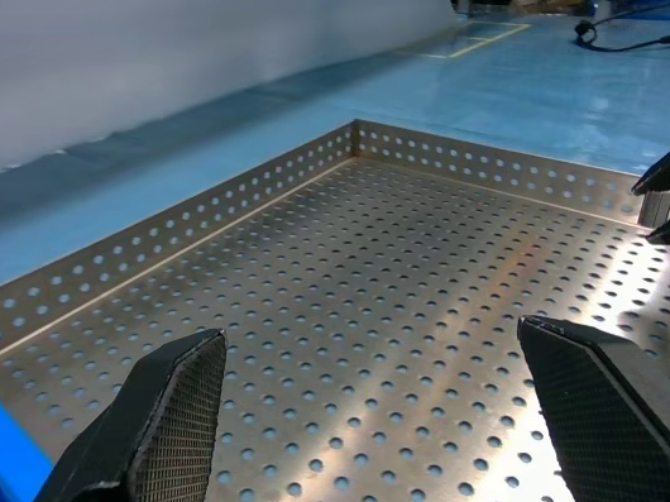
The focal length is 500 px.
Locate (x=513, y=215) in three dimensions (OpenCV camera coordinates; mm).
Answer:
(145, -29, 408)

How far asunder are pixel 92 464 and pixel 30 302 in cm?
28.9

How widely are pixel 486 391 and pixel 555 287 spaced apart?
4.34 inches

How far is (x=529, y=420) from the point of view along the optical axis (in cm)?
23.5

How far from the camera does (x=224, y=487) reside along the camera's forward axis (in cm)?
21.0

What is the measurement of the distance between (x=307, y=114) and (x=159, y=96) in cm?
20.2

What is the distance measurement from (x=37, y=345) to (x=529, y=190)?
38.7 cm

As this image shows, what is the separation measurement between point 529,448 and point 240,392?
14.1 cm

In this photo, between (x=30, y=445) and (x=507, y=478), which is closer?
(x=30, y=445)

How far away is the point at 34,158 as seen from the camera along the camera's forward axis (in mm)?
558

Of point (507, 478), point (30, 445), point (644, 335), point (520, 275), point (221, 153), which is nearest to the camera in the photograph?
point (30, 445)

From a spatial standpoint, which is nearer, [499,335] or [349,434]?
[349,434]

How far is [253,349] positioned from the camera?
28.0 centimetres

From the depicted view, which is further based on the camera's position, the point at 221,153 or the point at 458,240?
the point at 221,153

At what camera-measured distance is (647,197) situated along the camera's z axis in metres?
0.34

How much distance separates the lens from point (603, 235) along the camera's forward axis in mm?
378

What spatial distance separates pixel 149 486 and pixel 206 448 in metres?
0.03

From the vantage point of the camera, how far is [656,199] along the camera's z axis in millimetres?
328

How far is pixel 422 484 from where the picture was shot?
209mm

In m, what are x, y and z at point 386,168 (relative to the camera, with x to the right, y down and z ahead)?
(0.050, -0.080, 0.491)

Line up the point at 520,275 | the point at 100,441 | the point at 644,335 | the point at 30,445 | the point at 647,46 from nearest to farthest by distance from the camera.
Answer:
the point at 100,441 → the point at 30,445 → the point at 644,335 → the point at 520,275 → the point at 647,46

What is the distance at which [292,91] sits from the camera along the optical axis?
743 millimetres

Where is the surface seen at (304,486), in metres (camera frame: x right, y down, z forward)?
(-0.013, 0.102, 0.210)
